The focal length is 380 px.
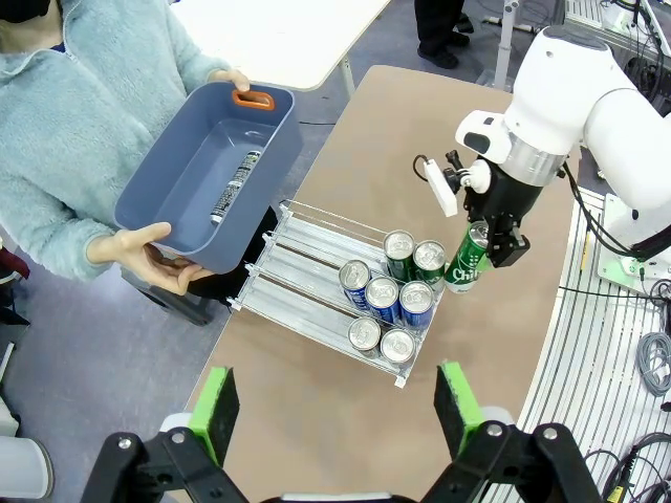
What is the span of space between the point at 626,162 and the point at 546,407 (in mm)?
609

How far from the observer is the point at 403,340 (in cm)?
55.2

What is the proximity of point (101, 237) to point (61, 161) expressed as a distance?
0.140 metres

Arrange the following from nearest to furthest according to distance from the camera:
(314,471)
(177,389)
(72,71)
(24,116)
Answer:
(24,116), (72,71), (314,471), (177,389)

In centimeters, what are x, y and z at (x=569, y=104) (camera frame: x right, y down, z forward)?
(22.1, -14.3, 29.3)

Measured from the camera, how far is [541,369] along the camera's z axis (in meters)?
0.717

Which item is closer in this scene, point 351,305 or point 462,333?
point 462,333

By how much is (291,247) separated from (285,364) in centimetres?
24.1

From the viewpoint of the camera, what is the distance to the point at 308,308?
726 mm

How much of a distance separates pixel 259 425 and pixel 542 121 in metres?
0.668

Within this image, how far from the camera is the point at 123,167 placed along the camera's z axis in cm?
55.8

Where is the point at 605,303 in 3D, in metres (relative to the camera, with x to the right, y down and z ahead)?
(0.637, 0.118, 0.735)

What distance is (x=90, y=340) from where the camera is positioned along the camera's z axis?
71.49 inches

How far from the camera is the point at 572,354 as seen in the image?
711 mm

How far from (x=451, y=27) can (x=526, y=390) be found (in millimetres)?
2108

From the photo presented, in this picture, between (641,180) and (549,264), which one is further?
(549,264)

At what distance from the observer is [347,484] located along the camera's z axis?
0.587 m

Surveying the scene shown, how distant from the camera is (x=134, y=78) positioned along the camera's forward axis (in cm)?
52.0

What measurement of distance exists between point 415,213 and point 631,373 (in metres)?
0.647

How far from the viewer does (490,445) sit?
89mm

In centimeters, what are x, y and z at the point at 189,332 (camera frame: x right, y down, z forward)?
(-73.5, 39.0, 174.2)

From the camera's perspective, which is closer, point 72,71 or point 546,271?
point 72,71

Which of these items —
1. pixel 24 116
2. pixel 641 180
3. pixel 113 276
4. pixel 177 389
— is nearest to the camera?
pixel 641 180
